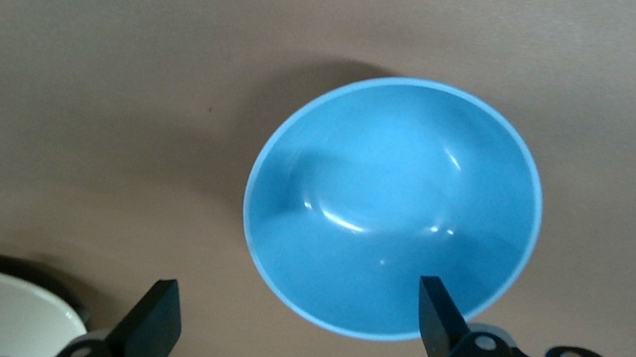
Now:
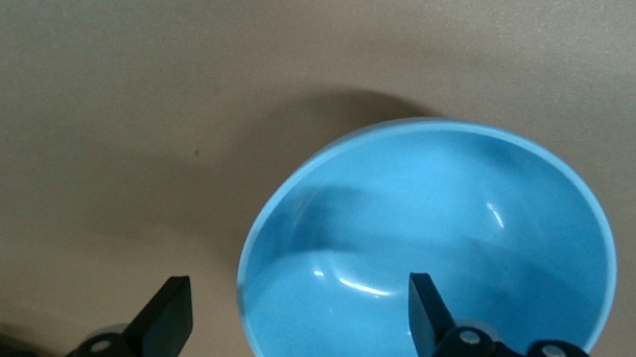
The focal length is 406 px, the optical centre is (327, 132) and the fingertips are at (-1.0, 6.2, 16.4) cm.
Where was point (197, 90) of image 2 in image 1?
[212, 57]
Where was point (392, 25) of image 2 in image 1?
[374, 6]
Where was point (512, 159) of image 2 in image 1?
[466, 115]
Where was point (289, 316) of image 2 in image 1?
[290, 249]
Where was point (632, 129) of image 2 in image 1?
[572, 99]
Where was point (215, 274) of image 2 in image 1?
[224, 216]
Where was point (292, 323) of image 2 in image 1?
[293, 254]
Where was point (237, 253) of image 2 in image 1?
[241, 199]
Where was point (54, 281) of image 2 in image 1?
[88, 219]
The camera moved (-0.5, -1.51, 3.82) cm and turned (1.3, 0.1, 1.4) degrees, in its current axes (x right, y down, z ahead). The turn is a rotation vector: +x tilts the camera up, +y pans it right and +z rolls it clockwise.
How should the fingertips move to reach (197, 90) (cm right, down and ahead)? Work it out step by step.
Match in image 1: (212, 57)
Lens distortion: small
Without the rotation = (212, 57) rotated by (-1.3, -0.1, -1.4) degrees = (210, 69)
Parallax in y = 69 - 90 = -21 px
Pixels from centre = 69 - 132 = -63 px
Depth = (focal length * move down - pixels from centre * move ahead) / parallax = (406 * (-1.51) - (-63) * 3.82) / (-21) = (-613.06 - (-240.66)) / (-21) = -372.4 / (-21) = 17.7 cm
Right of the camera = (x - centre x) * depth / focal length = (197 - 327) * 17.7 / 406 = -5.7 cm
Down from the camera = (y - centre y) * depth / focal length = (90 - 132) * 17.7 / 406 = -1.8 cm
Offset = (right, down, depth) - fingertips = (-5.7, -1.8, 17.7) - (-1.0, 6.2, 16.4) = (-4.7, -8.0, 1.3) cm
Is that point where the fingertips would close? no
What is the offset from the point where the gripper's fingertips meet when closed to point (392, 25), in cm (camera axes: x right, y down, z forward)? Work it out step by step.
Match in image 1: (374, 6)
Lens distortion: small
Without the rotation = (374, 6) rotated by (-1.3, -0.1, -1.4) degrees = (370, 15)
Parallax in x = 370 - 392 = -22 px
Pixels from centre = 370 - 327 = 43 px
Depth = (focal length * move right - pixels from centre * move ahead) / parallax = (406 * (-0.5) - 43 * 3.82) / (-22) = (-203 - 164.26) / (-22) = -367.26 / (-22) = 16.7 cm
Right of the camera = (x - centre x) * depth / focal length = (392 - 327) * 16.7 / 406 = 2.7 cm
Down from the camera = (y - centre y) * depth / focal length = (25 - 132) * 16.7 / 406 = -4.4 cm
Offset = (right, down, depth) - fingertips = (2.7, -4.4, 16.7) - (-1.0, 6.2, 16.4) = (3.7, -10.6, 0.3) cm
Is that point where the fingertips would close? no
